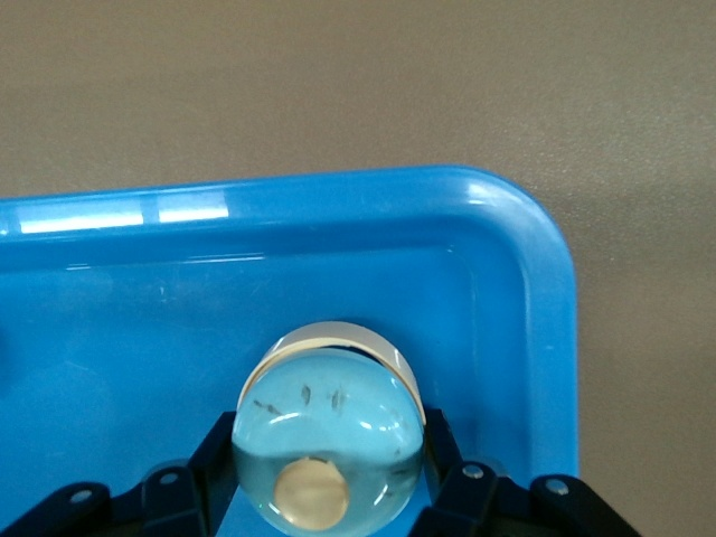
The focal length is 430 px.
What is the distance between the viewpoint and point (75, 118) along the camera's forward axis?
0.161 m

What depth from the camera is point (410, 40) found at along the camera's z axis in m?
0.148

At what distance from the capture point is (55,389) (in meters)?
0.170

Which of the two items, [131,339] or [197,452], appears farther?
[131,339]

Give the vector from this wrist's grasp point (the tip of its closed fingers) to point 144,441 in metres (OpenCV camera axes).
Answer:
(-0.074, 0.008, 0.005)

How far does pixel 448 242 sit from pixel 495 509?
0.077 meters

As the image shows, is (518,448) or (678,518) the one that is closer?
(518,448)

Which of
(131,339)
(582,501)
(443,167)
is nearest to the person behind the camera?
(582,501)

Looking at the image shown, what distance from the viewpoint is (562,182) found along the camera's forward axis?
0.483 ft

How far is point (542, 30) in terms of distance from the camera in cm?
14.3

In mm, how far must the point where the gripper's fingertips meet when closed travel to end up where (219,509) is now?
49

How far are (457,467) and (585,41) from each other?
140mm

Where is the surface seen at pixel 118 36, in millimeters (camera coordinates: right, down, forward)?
(-89, -85, 157)

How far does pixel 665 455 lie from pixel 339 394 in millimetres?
124

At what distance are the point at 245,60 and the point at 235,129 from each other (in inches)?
0.95

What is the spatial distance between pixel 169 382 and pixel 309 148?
0.338ft

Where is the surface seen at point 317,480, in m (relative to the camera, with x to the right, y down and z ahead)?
(-0.011, 0.053, 0.108)

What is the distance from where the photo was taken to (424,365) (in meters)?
0.154

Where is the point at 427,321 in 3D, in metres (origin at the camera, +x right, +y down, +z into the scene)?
(0.024, 0.018, 0.152)

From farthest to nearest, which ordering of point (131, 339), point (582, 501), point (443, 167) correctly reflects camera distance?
point (131, 339), point (443, 167), point (582, 501)

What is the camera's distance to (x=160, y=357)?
0.164 m

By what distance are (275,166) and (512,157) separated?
0.083m

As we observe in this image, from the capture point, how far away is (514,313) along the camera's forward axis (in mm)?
128

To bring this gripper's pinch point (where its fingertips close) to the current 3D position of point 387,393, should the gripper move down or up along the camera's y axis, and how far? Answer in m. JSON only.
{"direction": "up", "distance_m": 0.026}

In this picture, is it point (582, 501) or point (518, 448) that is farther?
point (518, 448)

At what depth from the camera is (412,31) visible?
0.147 meters

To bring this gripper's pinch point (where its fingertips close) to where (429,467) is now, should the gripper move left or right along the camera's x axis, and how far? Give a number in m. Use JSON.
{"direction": "right", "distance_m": 0.032}
